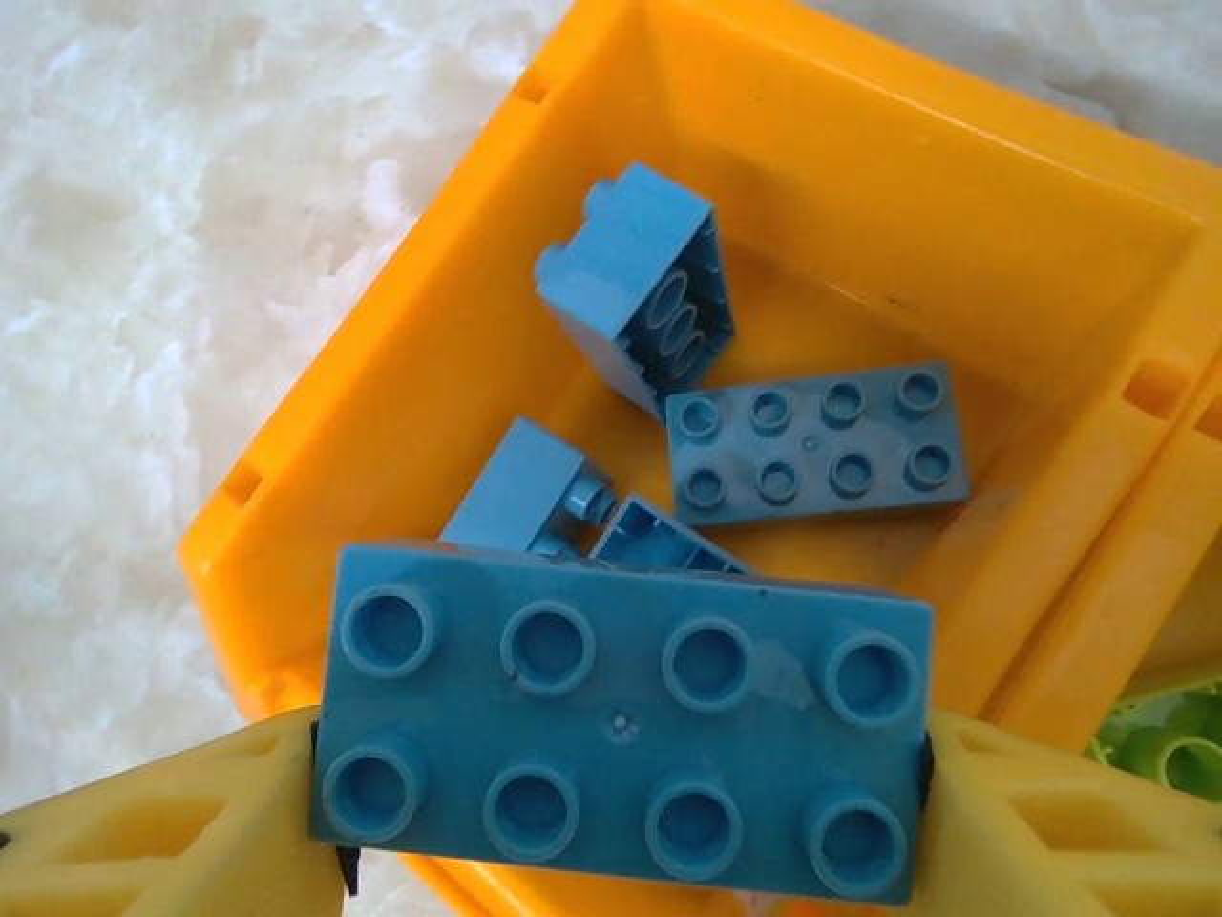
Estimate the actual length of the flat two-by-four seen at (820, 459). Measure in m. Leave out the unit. 0.063
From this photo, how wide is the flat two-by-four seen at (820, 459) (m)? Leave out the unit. 0.030
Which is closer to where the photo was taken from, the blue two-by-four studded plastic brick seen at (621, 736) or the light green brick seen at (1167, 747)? blue two-by-four studded plastic brick
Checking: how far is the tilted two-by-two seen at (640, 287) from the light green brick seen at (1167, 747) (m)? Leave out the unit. 0.131
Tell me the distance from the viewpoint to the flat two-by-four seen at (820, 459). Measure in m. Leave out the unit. 0.165
